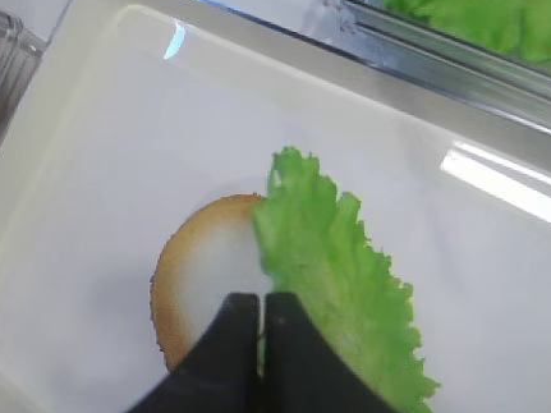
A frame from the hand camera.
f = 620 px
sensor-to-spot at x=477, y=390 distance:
26.5 cm
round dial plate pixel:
no round dial plate in view
